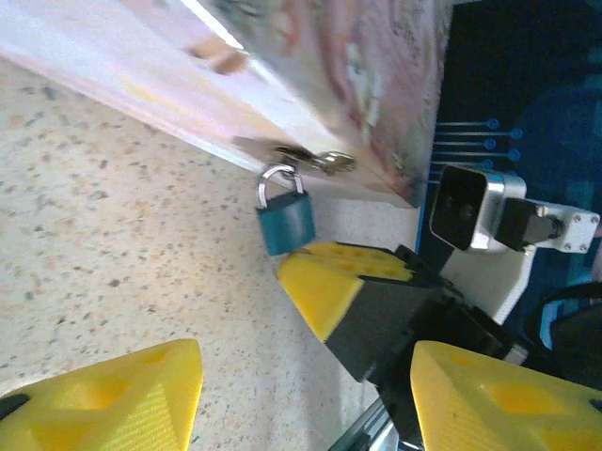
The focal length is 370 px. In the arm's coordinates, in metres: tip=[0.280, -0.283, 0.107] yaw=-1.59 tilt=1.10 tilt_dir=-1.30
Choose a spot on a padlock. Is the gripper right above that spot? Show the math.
Padlock: at (285, 216)
Where the gripper would land: (82, 289)
Error right in the image ≈ 0.060 m
Error up in the image ≈ 0.023 m
Image right, in the arm's axes = (cos(yaw), sin(yaw)) = (cos(-1.59), sin(-1.59)) = (-0.019, -1.000)
Image up, in the arm's axes = (-sin(yaw), cos(yaw)) = (1.000, -0.019)
Move = error right · image right + error up · image up = 0.060 · (-0.019, -1.000) + 0.023 · (1.000, -0.019) = (0.022, -0.060) m
New position = tip + move = (0.280, -0.283) + (0.022, -0.060) = (0.302, -0.343) m
Distance to move = √(0.022² + (-0.060)²) = 0.064 m
Lined up (within 0.02 m)? 0.064 ≥ 0.02, so no
